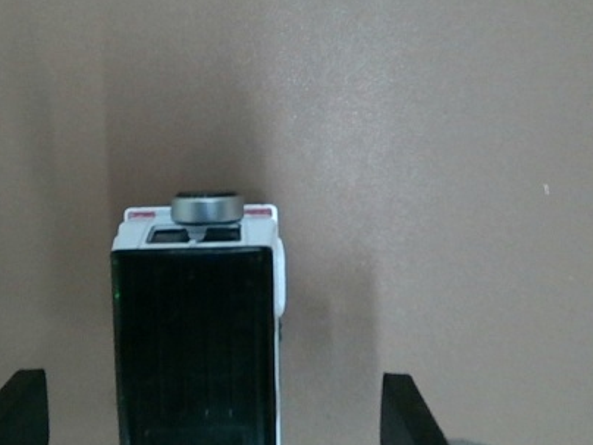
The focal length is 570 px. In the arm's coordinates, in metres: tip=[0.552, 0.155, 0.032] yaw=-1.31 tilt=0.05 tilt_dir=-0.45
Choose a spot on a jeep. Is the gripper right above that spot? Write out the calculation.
Jeep: at (195, 372)
Spot straight below the gripper: (220, 388)
Error right in the picture ≈ -0.006 m
Error up in the picture ≈ 0.013 m
Picture right, in the arm's axes = (cos(yaw), sin(yaw)) = (cos(-1.31), sin(-1.31)) = (0.258, -0.966)
Picture up, in the arm's axes = (-sin(yaw), cos(yaw)) = (0.966, 0.258)
Move = error right × picture right + error up × picture up = -0.006 × (0.258, -0.966) + 0.013 × (0.966, 0.258) = (0.011, 0.009) m
Target = tip + move = (0.552, 0.155) + (0.011, 0.009) = (0.563, 0.164) m
Length of the move = √(0.011² + 0.009²) = 0.014 m
Lined up (within 0.02 m)? 0.014 < 0.02, so yes
